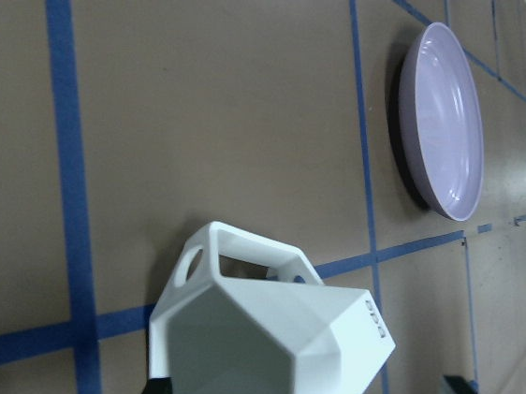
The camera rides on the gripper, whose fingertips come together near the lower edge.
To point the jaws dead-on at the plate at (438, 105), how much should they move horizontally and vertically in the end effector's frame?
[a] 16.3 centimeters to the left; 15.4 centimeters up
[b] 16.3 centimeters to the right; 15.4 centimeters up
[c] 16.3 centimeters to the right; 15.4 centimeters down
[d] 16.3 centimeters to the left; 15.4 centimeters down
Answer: [b]
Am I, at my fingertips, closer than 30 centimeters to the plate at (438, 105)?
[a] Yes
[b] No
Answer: [b]
